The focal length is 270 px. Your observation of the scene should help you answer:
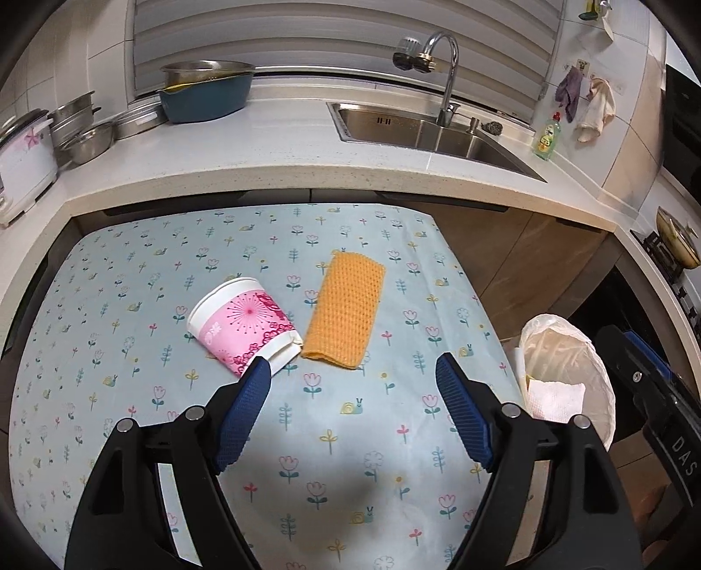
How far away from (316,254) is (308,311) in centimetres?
8.9

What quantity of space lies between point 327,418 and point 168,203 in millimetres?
405

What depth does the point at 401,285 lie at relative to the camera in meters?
0.320

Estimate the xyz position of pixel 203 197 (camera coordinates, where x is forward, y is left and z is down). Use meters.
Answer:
(0.371, 0.238, -0.141)

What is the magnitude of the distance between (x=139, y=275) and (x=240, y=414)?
0.323 meters

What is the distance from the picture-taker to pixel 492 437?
64 mm

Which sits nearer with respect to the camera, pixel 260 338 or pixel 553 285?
pixel 260 338

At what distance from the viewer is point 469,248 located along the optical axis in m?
0.582

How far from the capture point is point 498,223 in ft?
1.750

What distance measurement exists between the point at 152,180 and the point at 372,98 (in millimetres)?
753

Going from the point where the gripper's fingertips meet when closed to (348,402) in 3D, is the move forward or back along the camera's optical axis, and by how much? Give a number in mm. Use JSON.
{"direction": "forward", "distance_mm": 89}

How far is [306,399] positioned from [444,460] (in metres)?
0.134

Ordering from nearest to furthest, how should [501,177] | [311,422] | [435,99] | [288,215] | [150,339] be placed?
[311,422], [150,339], [288,215], [501,177], [435,99]

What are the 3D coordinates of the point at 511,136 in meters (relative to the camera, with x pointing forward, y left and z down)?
(0.901, -0.703, -0.650)

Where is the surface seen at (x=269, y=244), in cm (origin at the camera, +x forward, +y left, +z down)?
(34.2, 10.8, -5.4)

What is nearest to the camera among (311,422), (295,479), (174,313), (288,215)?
(295,479)

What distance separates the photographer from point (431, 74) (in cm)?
74.1

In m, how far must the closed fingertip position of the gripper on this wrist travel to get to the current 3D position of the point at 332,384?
0.114

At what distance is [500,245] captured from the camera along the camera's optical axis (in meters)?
0.592

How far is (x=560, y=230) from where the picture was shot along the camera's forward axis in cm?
57.9

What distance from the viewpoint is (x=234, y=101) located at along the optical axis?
546 millimetres

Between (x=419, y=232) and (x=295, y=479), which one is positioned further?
(x=419, y=232)

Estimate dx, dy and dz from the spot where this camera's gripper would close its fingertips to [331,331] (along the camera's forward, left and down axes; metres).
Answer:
(0.114, 0.018, 0.008)

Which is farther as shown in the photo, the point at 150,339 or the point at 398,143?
the point at 398,143

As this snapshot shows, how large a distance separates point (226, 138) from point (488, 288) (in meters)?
0.775

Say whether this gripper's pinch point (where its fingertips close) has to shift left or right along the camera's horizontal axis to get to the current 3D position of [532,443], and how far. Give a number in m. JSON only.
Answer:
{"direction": "right", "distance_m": 0.052}

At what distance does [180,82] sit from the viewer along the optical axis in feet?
1.374
